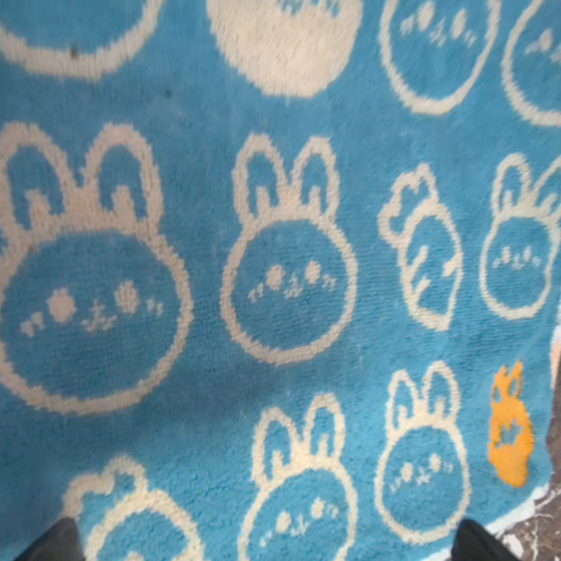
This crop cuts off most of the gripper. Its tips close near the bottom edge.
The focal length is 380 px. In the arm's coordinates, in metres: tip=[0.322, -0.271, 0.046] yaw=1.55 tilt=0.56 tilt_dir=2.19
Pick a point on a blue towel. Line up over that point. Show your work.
Blue towel: pixel (241, 198)
Where the gripper would land: (212, 478)
Gap right in the image ≈ 0.008 m
Gap up in the image ≈ 0.082 m
Image right, in the arm's axes = (cos(yaw), sin(yaw)) = (cos(1.55), sin(1.55)) = (0.021, 1.000)
Image up, in the arm's axes = (-sin(yaw), cos(yaw)) = (-1.000, 0.021)
Move = gap right · image right + gap up · image up = 0.008 · (0.021, 1.000) + 0.082 · (-1.000, 0.021) = (-0.082, 0.010) m
Goal = tip + move = (0.322, -0.271) + (-0.082, 0.010) = (0.240, -0.261) m
Length of the move = √((-0.082)² + 0.010²) = 0.083 m
Lined up already (within 0.02 m)? 0.083 ≥ 0.02, so no
